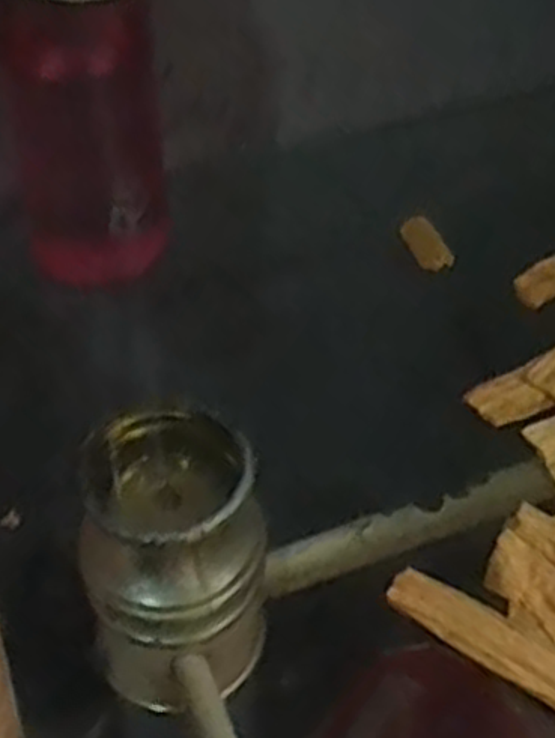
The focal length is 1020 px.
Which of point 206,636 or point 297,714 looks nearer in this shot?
point 206,636

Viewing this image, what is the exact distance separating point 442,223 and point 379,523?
230 mm

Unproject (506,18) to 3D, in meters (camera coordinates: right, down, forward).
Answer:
(0.133, -0.204, 0.584)

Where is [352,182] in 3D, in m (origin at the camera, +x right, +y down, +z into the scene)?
(0.046, -0.113, 0.611)

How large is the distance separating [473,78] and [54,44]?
27.1 cm

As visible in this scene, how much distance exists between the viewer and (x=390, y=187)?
24.55 inches

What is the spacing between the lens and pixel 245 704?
629mm

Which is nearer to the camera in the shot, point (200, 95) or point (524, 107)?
point (200, 95)

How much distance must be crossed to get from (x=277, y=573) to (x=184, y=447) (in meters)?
0.086

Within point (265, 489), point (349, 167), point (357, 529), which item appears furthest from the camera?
point (265, 489)

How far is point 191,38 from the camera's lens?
0.494m

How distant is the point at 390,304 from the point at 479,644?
0.339 metres

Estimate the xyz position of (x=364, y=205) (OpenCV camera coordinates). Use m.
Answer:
(0.054, -0.101, 0.623)

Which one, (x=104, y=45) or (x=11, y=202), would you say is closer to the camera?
(x=104, y=45)

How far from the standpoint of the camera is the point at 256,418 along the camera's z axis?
66.4 cm

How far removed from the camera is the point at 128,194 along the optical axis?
1.546ft

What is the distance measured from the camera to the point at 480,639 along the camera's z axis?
1.150ft

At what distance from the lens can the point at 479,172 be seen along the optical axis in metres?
0.636

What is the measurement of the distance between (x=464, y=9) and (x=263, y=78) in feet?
0.416

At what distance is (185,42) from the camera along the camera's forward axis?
1.618 ft

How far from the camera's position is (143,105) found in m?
0.453

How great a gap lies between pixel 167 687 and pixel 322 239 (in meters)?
0.282

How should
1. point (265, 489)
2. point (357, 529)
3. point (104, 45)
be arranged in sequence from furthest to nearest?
point (265, 489) → point (357, 529) → point (104, 45)
